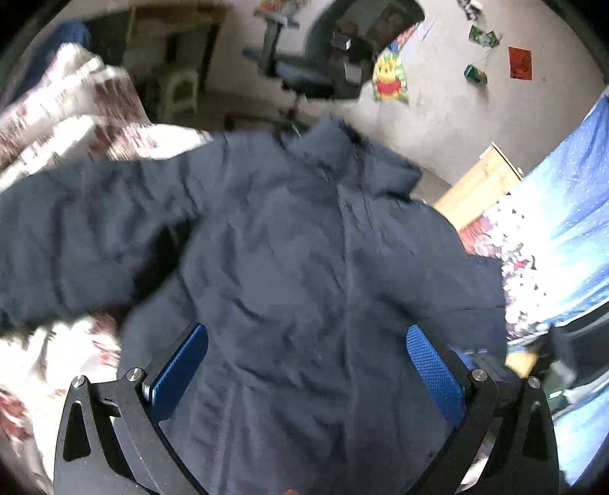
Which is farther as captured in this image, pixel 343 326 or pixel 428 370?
pixel 343 326

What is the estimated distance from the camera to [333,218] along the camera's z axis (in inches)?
11.85

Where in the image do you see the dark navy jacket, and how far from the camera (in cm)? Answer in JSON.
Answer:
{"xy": [304, 266], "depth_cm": 24.9}

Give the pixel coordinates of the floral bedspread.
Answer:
(76, 122)

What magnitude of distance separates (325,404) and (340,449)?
1.82 inches

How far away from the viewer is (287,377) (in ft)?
0.58

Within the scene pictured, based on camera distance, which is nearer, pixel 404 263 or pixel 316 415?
pixel 316 415

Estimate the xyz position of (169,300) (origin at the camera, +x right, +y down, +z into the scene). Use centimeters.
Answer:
(-11.9, 3.9, 17.6)

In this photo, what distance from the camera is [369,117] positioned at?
1.54 meters

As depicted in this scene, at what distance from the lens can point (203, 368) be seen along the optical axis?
156 millimetres

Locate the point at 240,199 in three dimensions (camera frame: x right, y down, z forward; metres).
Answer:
(-0.076, -0.066, 0.260)

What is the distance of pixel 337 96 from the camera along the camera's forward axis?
2.418 feet

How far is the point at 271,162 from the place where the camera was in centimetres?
29.0

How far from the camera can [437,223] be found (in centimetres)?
38.3

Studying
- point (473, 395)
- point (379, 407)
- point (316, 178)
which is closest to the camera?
point (473, 395)

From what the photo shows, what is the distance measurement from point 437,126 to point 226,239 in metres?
2.10

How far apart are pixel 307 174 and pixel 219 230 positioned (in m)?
0.15

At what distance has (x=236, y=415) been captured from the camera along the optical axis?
13.8 centimetres

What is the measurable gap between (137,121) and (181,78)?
891 mm
